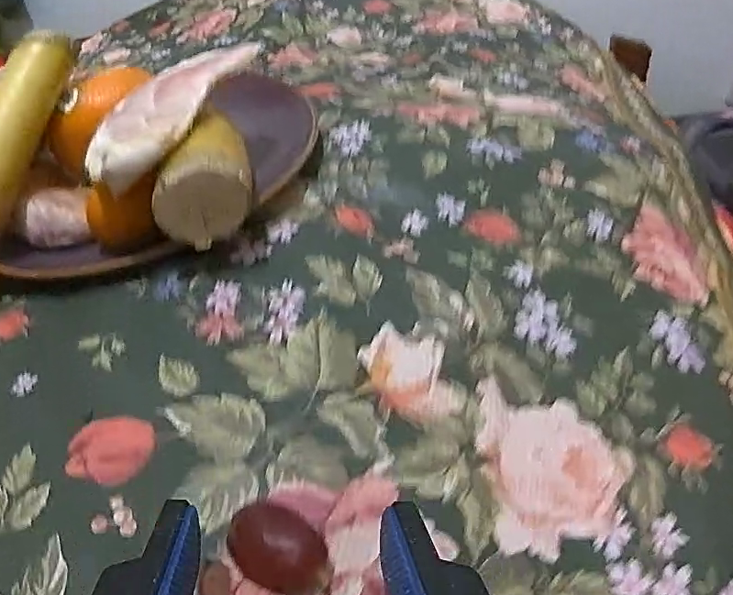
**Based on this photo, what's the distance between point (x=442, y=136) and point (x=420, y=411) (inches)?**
6.9 in or so.

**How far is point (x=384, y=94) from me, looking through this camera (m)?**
Roughly 0.366 m.

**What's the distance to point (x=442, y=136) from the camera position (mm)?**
Around 294 mm.

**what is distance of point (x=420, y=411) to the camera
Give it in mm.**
Roughly 169 mm from the viewpoint.

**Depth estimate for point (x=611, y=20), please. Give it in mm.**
I'd say 1307 mm.

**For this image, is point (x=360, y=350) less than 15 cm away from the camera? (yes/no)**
No

